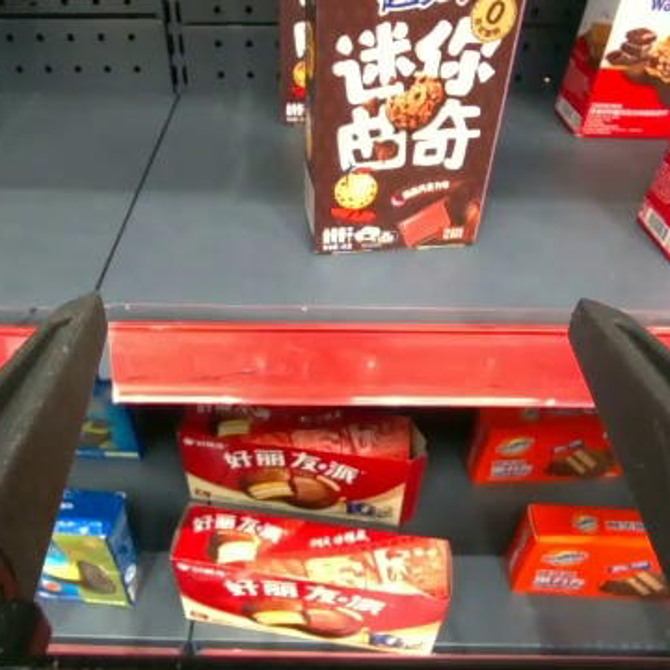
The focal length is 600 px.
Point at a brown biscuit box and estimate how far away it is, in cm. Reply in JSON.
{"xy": [406, 58], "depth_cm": 26.0}
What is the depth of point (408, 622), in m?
0.514
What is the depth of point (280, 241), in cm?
32.9
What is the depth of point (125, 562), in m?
0.550
